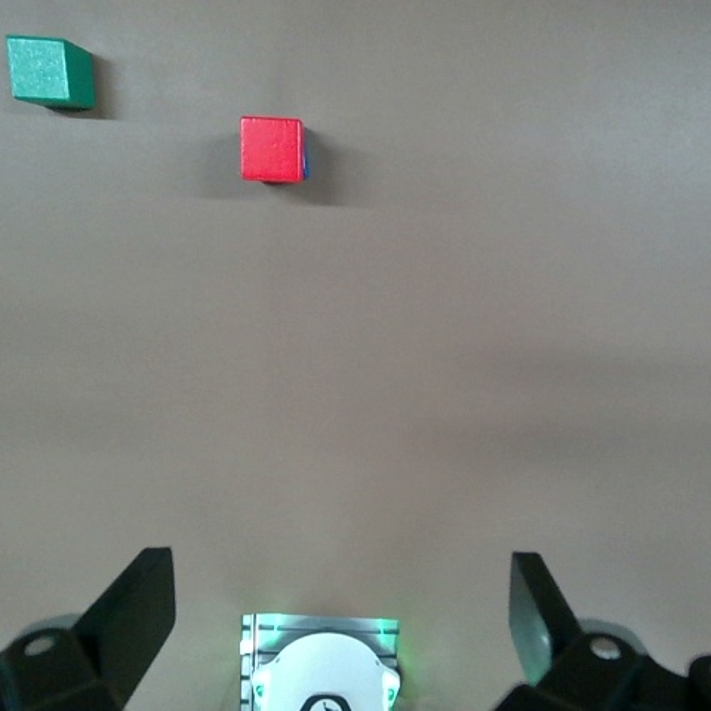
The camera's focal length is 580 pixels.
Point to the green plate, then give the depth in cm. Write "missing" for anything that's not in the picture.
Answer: missing
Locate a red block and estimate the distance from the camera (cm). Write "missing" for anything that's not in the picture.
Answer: column 271, row 148, 47.6 cm
